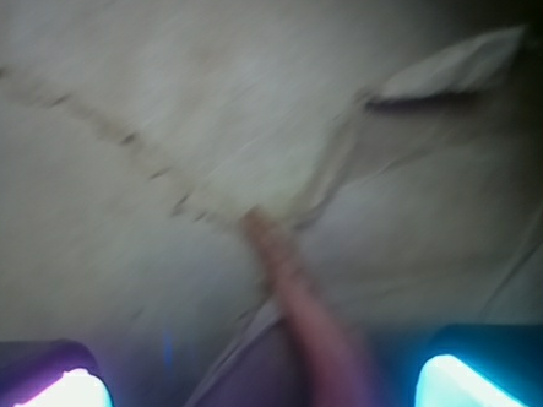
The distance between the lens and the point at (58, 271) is 0.09 meters.
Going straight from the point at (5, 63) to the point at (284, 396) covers 0.10 meters.
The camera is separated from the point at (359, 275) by 0.09 meters.
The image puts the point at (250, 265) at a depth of 0.09 meters.
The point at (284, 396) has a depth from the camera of 0.09 meters.
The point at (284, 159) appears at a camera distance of 0.09 meters.
